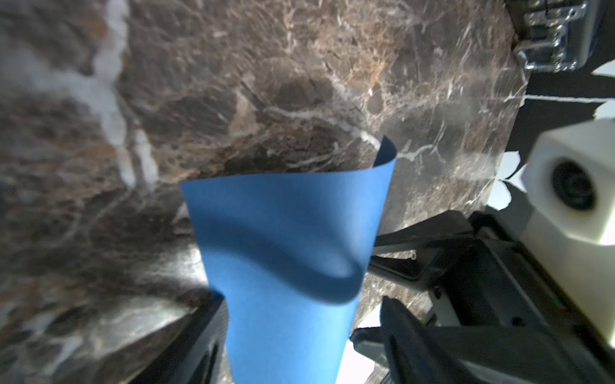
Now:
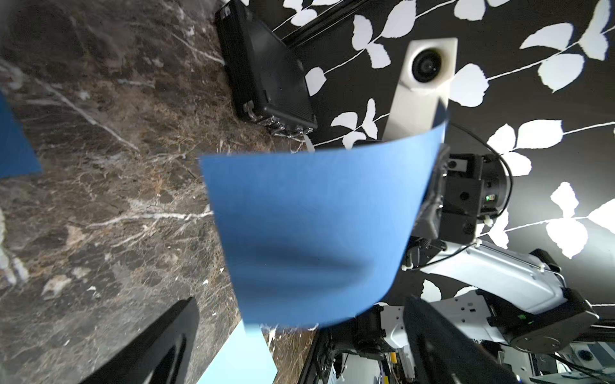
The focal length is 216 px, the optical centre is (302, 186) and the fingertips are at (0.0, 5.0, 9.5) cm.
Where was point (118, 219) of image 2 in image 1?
[309, 115]
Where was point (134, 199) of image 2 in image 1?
[341, 83]
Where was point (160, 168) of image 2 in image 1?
[391, 35]
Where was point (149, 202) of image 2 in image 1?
[356, 99]
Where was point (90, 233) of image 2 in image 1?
[267, 125]
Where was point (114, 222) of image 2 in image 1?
[303, 118]
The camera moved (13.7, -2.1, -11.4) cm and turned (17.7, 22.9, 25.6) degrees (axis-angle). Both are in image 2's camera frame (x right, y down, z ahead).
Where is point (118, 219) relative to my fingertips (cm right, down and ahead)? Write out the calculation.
Same point in image 1: (309, 115)
Lens distortion: small
Corrected for the turn = (309, 115) rotated by (-17.7, -22.9, -25.6) degrees = (204, 204)
Parallax in x = 204 - 118 = 86 px
Pixels from centre = 204 - 302 = -98 px
Depth = (focal length · move right - pixels from centre · move ahead) / parallax = (216 · 13.7 - (-98) · (-11.4)) / 86 = (2959.2 - 1117.2) / 86 = 1842 / 86 = 21.4 cm
Right of the camera ≈ -18.2 cm
Down from the camera ≈ 3.1 cm
Offset = (right, down, depth) - fingertips = (-18.2, 3.1, 21.4) - (0.0, 5.0, 9.5) = (-18.2, -1.9, 11.9) cm
Would the fingertips close on that exact spot? no
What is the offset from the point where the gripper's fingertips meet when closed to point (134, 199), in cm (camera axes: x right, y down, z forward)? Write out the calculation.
Same point in image 1: (341, 83)
Lens distortion: small
Corrected for the turn = (341, 83) rotated by (-17.7, -22.9, -25.6) degrees = (224, 165)
Parallax in x = 224 - 134 = 90 px
Pixels from centre = 224 - 302 = -78 px
Depth = (focal length · move right - pixels from centre · move ahead) / parallax = (216 · 13.7 - (-78) · (-11.4)) / 90 = (2959.2 - 889.2) / 90 = 2070 / 90 = 23.0 cm
Right of the camera = (x - centre x) · depth / focal length = (134 - 302) · 23.0 / 216 = -17.9 cm
Down from the camera = (y - centre y) · depth / focal length = (199 - 186) · 23.0 / 216 = 1.4 cm
Offset = (right, down, depth) - fingertips = (-17.9, 1.4, 23.0) - (0.0, 5.0, 9.5) = (-17.9, -3.6, 13.5) cm
Would the fingertips close on that exact spot? no
